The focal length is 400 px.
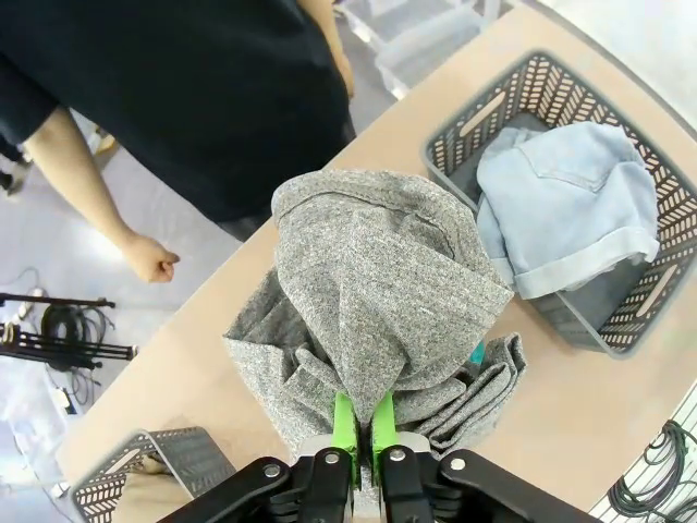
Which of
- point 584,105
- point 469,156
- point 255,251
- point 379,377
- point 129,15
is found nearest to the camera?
point 379,377

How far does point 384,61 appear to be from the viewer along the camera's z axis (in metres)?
1.437

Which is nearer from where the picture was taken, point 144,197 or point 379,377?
point 379,377

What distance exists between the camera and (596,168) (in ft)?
1.049

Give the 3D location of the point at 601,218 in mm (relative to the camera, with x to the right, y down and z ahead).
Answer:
(221, -40, 294)

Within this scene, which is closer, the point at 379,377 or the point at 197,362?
the point at 379,377

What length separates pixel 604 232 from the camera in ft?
0.952

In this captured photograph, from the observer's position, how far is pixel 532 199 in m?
0.322

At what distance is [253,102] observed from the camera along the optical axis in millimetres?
461

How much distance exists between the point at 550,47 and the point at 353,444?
2.119 feet

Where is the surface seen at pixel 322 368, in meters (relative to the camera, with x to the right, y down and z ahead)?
(-0.008, 0.035, 0.130)

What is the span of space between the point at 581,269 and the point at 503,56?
0.395m

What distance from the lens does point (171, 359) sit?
524mm

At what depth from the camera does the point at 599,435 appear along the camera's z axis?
39.3 cm

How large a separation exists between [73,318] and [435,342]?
2.012m

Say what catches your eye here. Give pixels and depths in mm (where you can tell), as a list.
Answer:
- grey tee (381, 306): 119 mm
- fist (154, 260)

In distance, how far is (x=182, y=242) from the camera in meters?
1.534

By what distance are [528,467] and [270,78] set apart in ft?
1.884
